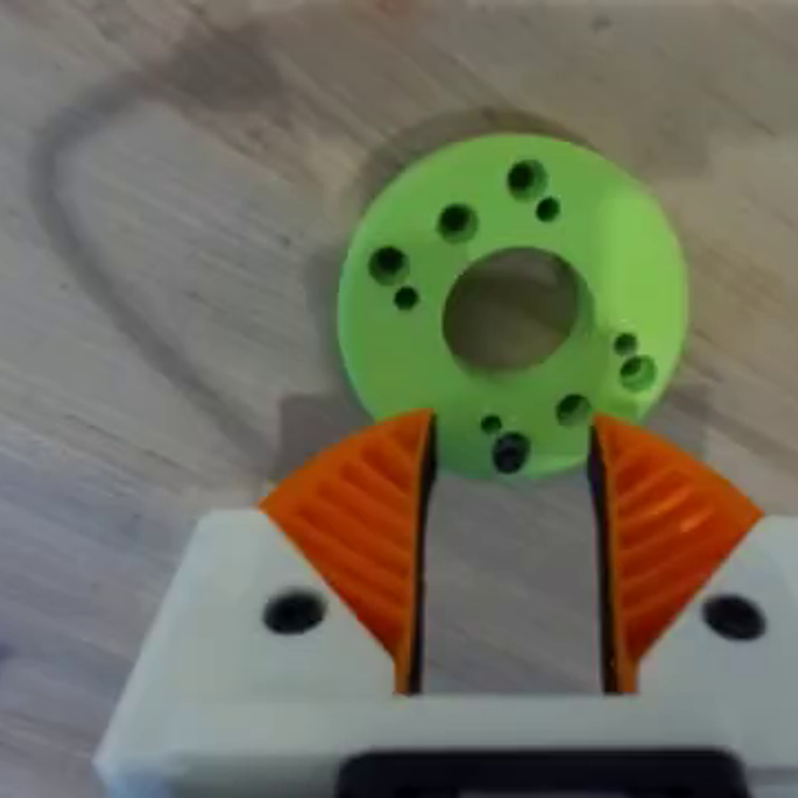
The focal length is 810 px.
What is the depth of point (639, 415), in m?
0.213
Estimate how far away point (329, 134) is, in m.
0.198
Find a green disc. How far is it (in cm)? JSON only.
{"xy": [504, 191], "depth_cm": 18.9}
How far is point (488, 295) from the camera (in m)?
0.217
